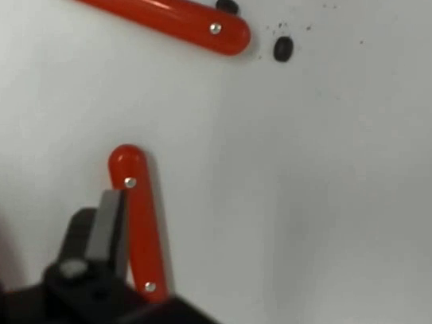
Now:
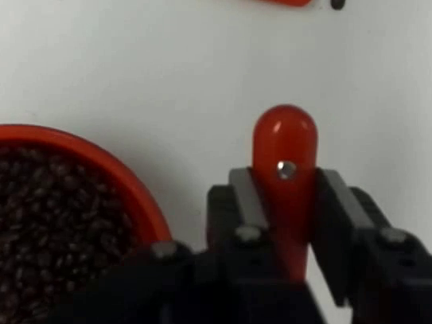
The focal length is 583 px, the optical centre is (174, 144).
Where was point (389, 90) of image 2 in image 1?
[340, 170]
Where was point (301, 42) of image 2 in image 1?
[231, 98]
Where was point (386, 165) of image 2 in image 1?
[327, 264]
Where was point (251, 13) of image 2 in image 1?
[171, 54]
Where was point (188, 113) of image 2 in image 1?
[80, 170]
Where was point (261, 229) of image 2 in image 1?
on the gripper
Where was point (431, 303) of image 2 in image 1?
on the gripper
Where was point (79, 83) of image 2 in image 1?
out of view
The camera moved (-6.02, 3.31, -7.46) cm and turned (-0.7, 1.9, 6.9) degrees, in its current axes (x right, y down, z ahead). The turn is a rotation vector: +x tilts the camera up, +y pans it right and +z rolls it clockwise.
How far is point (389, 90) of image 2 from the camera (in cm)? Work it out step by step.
In image 1: (340, 170)
Lens distortion: small
With the camera's turn undone = (340, 170) rotated by (0.7, -1.9, -6.9) degrees = (321, 144)
Shift in x = 321 − 389 = -68 px
Pixels from centre = 321 − 174 = 147 px
Depth = (focal length × move right − pixels from centre × move ahead) ÷ shift = (583 × (-6.02) − 147 × (-7.46)) ÷ (-68) = (-3509.66 − (-1096.62)) ÷ (-68) = -2413.04 ÷ (-68) = 35.5 cm
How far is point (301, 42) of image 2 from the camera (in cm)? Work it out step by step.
In image 1: (231, 98)
Lens distortion: small
With the camera's turn undone = (231, 98) rotated by (0.7, -1.9, -6.9) degrees = (205, 86)
Shift in x = 205 − 301 = -96 px
Pixels from centre = 205 − 174 = 31 px
Depth = (focal length × move right − pixels from centre × move ahead) ÷ shift = (583 × (-6.02) − 31 × (-7.46)) ÷ (-96) = (-3509.66 − (-231.26)) ÷ (-96) = -3278.4 ÷ (-96) = 34.1 cm
